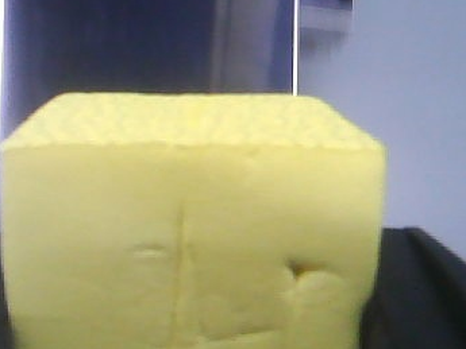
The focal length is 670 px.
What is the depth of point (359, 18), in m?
1.222
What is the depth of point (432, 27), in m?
1.228
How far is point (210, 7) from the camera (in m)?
0.307
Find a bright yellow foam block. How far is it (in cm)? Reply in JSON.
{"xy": [192, 235], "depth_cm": 9.2}
